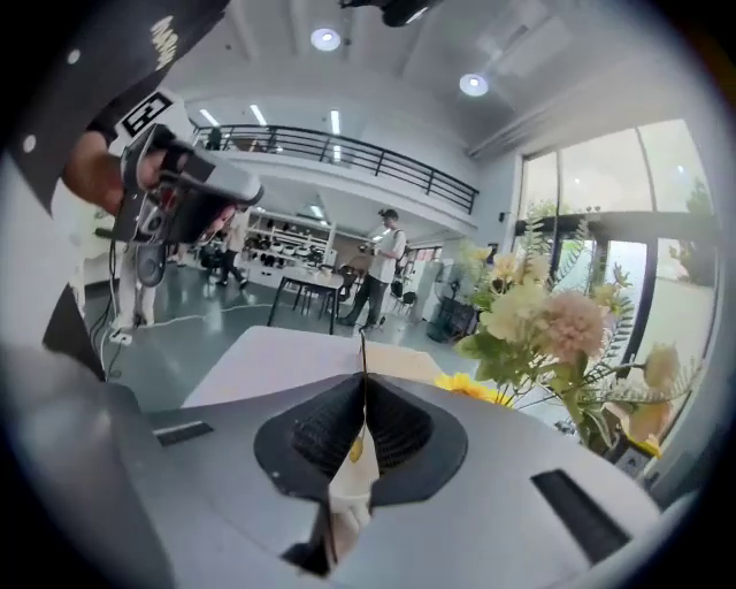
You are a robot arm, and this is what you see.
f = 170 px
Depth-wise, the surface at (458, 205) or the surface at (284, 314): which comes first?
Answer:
The surface at (284, 314) sits closer.
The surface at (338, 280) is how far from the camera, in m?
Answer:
Its depth is about 2.00 m.
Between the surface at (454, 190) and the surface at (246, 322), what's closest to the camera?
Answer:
The closer one is the surface at (246, 322).
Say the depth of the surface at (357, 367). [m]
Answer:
Its depth is about 0.43 m.
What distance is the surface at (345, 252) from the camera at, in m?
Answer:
Close to 7.28 m.
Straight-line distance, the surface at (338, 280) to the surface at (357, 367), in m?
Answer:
Approximately 1.63 m.
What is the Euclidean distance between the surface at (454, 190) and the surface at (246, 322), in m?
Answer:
Around 4.85 m, point to point.
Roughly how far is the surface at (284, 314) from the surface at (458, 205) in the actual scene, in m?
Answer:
Close to 4.34 m.
